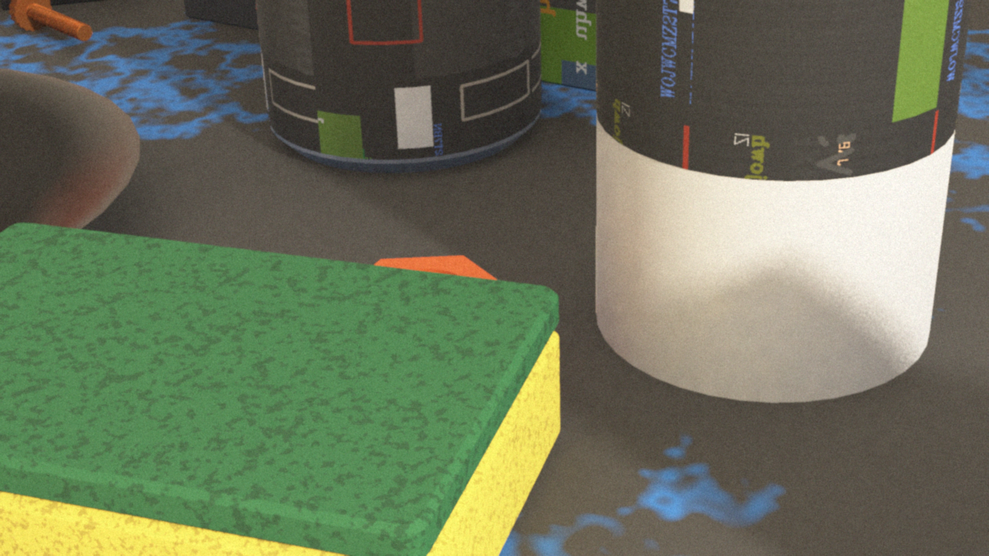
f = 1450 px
**What's the range from the camera to the bolt at [44, 16] in cm? Use a full sentence.**
The distance from the camera to the bolt at [44, 16] is 41.8 centimetres.

**Can you tell me which is farther away, the surface at [617, 83] or the surface at [414, 85]? Use a full sentence.**
Depth comparison of the surface at [617, 83] and the surface at [414, 85]: the farther is the surface at [414, 85].

**If I drew a straight line from the surface at [875, 508] to the surface at [414, 85], how long would it be in cm? Use a full sentence.**
A straight line from the surface at [875, 508] to the surface at [414, 85] would be 14.6 centimetres long.

**Determine the distance from the bolt at [44, 16] to the surface at [703, 239]. In cm, please. Use a full sentence.**
A straight line from the bolt at [44, 16] to the surface at [703, 239] would be 25.9 centimetres long.

**Determine the additional camera distance of the surface at [597, 282] over the surface at [702, 14]. In cm, please. Use a full sentence.**
The surface at [597, 282] is farther from the camera than the surface at [702, 14] by 4.7 centimetres.

**For this image, determine the depth of the surface at [875, 508]. In cm, please. Use a full sentence.**
The range from the camera to the surface at [875, 508] is 21.3 centimetres.

**I want to know how far the surface at [703, 239] is from the camera. In cm, please. Use a full sentence.**
The camera is separated from the surface at [703, 239] by 23.0 centimetres.

